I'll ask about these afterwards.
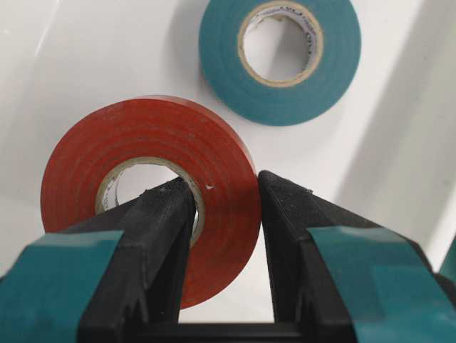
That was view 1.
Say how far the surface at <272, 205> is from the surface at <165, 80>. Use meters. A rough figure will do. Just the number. 0.12
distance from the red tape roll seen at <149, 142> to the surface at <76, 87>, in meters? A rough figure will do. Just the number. 0.11
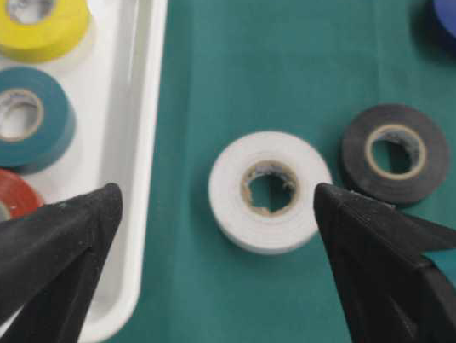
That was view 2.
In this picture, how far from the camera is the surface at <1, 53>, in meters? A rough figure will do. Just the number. 0.38
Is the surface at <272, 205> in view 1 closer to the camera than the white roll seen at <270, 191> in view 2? Yes
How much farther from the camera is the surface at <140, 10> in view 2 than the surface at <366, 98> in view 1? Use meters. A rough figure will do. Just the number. 0.17
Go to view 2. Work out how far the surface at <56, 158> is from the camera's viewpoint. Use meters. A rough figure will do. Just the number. 0.35
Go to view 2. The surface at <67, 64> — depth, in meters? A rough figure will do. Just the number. 0.38
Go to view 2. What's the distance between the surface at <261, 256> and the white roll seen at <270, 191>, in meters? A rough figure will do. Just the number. 0.04
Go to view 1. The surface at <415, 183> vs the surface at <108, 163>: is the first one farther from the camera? Yes
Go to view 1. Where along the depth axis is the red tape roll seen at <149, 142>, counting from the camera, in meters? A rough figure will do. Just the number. 0.13
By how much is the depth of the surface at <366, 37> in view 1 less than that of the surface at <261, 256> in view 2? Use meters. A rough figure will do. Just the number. 0.12
